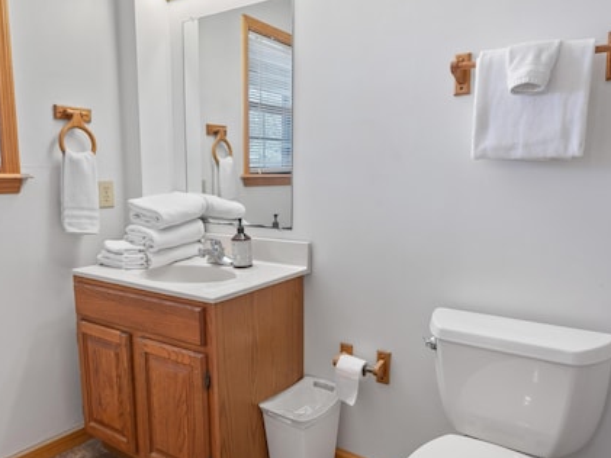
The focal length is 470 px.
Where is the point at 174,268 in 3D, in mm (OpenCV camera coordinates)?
(-570, 174, 2013)

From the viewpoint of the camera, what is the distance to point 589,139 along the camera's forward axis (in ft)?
4.56

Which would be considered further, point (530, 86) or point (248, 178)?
point (248, 178)

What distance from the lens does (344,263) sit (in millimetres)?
1852

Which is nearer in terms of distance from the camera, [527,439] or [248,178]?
[527,439]

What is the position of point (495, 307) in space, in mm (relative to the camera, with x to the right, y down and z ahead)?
(614, 259, 1560)

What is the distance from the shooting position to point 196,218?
2070mm

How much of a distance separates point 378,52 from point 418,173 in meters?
0.45

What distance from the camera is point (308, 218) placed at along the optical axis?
1920mm

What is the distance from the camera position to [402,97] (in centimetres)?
167

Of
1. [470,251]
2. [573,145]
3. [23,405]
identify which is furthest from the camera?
[23,405]

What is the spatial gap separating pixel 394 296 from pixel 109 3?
1.79 meters

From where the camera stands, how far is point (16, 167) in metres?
1.79

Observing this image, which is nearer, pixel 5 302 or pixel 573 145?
pixel 573 145

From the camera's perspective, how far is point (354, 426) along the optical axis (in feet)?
6.22

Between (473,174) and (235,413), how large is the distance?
1143 millimetres

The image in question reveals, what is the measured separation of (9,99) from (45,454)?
148 cm

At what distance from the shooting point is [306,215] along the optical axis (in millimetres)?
1922

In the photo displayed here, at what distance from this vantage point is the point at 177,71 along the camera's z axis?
228cm

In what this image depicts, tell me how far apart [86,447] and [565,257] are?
210 centimetres

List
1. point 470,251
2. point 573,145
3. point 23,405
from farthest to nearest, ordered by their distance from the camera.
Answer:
point 23,405, point 470,251, point 573,145

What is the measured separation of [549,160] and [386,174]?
1.69ft

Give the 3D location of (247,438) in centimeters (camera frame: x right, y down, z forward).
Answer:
(-21, 77, 169)
